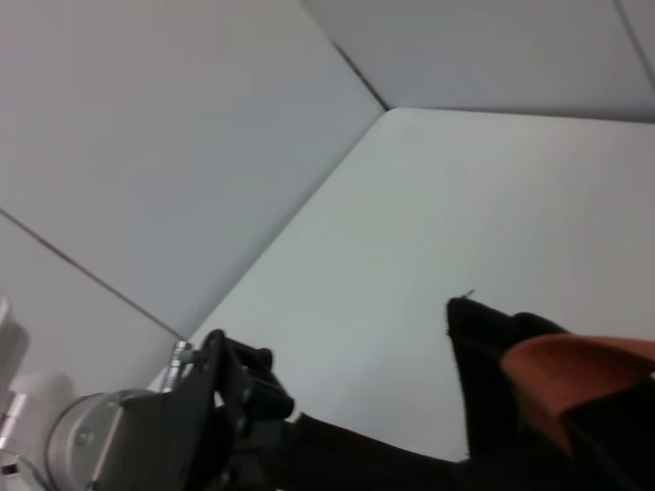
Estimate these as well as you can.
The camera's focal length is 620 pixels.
Prompt: Range to the point at [627, 126]?
Response: 0.509 m

Prompt: Range to the point at [375, 65]?
Response: 0.756 m

Prompt: Range to the point at [127, 94]?
Response: 0.701 m

